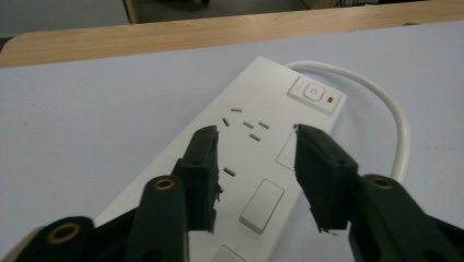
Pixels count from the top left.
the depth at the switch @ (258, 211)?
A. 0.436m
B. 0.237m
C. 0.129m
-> C. 0.129m
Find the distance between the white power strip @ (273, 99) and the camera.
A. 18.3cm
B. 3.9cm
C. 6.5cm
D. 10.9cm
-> A. 18.3cm
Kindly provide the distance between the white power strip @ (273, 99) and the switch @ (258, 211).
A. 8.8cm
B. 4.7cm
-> A. 8.8cm
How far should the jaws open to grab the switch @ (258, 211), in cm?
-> 1.4cm
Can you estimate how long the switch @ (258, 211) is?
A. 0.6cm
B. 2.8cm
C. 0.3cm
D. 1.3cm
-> B. 2.8cm
